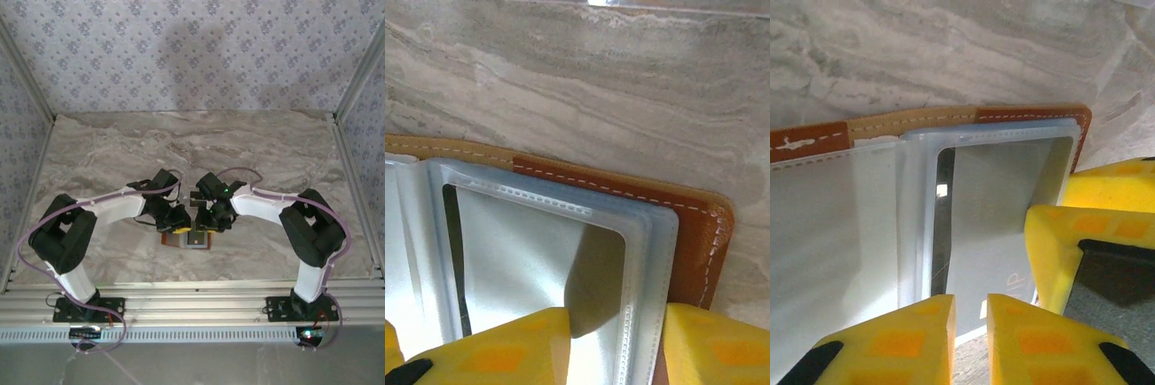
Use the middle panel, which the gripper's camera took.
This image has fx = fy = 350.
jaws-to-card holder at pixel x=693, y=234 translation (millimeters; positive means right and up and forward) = [18, 26, 2]
